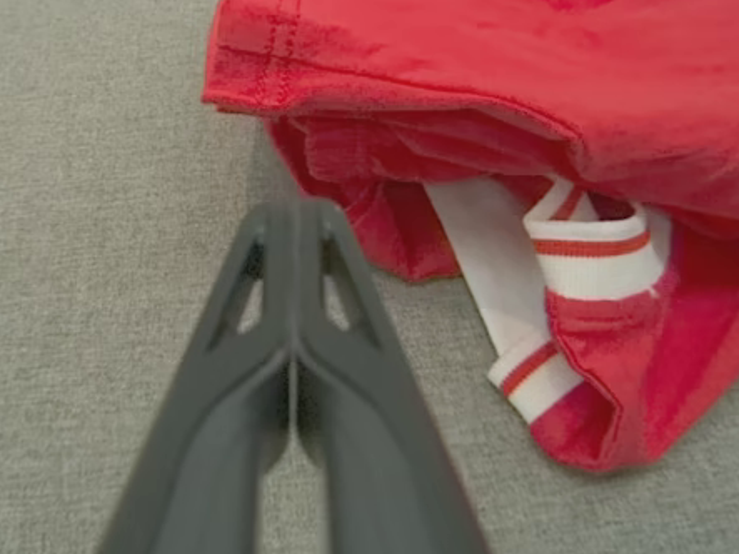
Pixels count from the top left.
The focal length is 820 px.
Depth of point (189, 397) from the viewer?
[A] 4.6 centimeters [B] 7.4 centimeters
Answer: B
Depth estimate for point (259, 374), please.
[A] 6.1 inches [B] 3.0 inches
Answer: B
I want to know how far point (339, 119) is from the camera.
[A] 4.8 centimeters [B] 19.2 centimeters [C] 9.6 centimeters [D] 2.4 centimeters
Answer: B
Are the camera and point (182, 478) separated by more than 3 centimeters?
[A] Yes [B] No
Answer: A
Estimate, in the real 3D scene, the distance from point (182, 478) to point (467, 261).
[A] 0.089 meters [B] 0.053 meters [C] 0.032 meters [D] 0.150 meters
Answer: D
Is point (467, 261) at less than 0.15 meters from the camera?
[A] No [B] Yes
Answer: A
